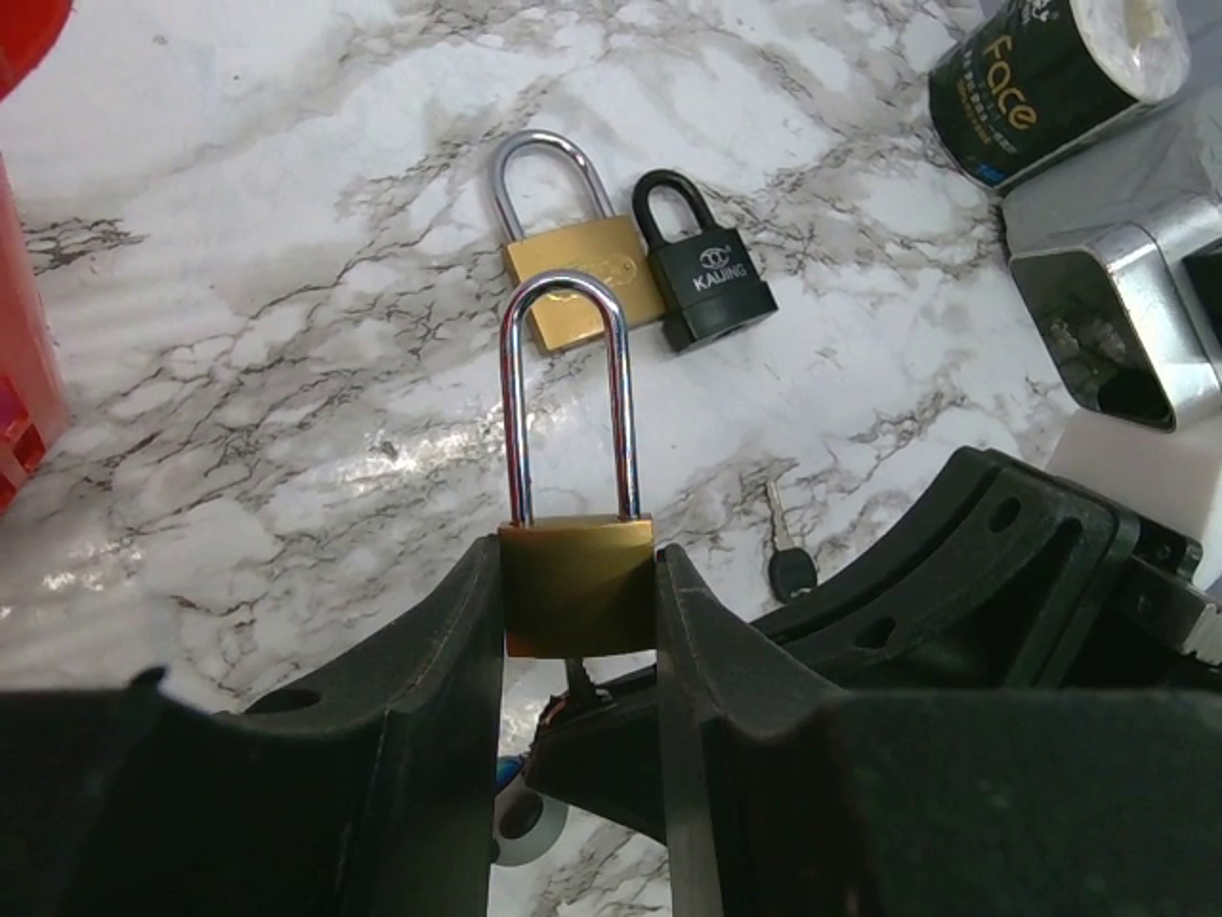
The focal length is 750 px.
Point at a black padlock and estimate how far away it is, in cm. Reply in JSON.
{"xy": [705, 291], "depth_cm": 35.3}
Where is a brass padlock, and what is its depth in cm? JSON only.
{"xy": [577, 598], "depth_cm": 14.0}
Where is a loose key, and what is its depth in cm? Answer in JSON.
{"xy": [783, 558], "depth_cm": 37.6}
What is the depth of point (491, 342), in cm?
32.9
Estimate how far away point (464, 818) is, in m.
0.085
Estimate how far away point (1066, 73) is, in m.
0.411
